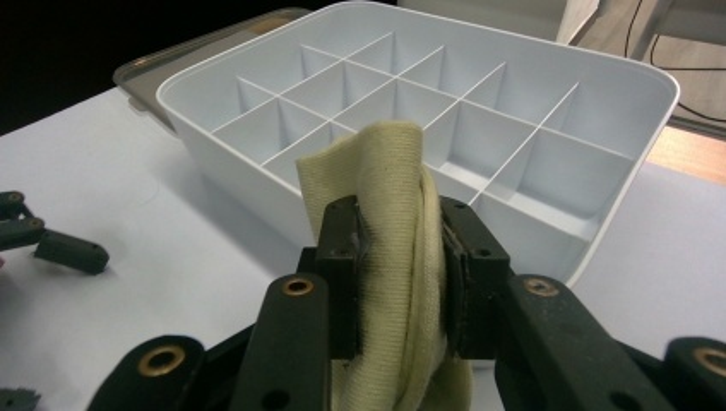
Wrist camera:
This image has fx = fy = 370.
<question>the depth at the folded yellowish cloth located at column 389, row 197? Answer in metres.</question>
<answer>0.087 metres</answer>
<question>Looking at this photo, what's the depth of the point at column 500, row 115? Answer in metres.</question>
<answer>0.266 metres</answer>
<question>Estimate the camera's range to the point at column 17, row 146. Answer in metres.</question>
<answer>0.377 metres</answer>
<question>Which sits further from the lens, the point at column 278, row 112 or the point at column 552, row 170?</question>
<answer>the point at column 278, row 112</answer>
<question>How far is the point at column 278, row 112 located from the folded yellowish cloth located at column 389, row 197? Answer in metres.</question>
<answer>0.250 metres</answer>
<question>I'm wondering how far the point at column 408, row 105 is from the point at column 17, row 146. Answer in metres.</question>
<answer>0.396 metres</answer>
<question>whats closer to the camera the point at column 408, row 105 or the point at column 216, row 264</question>
<answer>the point at column 216, row 264</answer>
